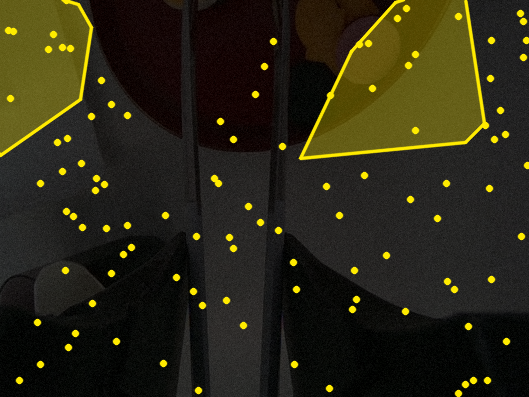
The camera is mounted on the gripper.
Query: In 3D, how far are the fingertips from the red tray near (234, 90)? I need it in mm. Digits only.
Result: 194
